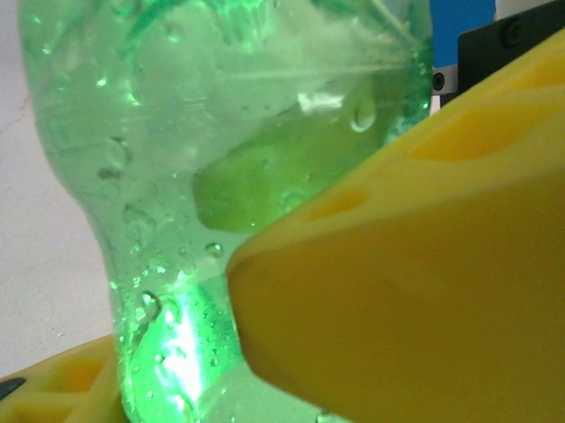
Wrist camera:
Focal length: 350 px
the surface at [22, 275] camera distance: 0.19 meters.
camera range to the surface at [11, 111]: 0.24 meters.
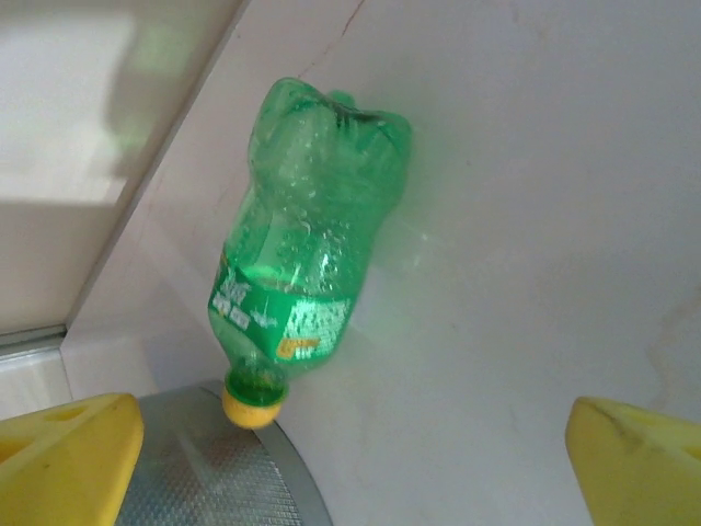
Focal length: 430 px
the surface at [257, 388] camera distance: 0.21 meters.
camera range to the surface at [303, 248]: 0.15 meters.
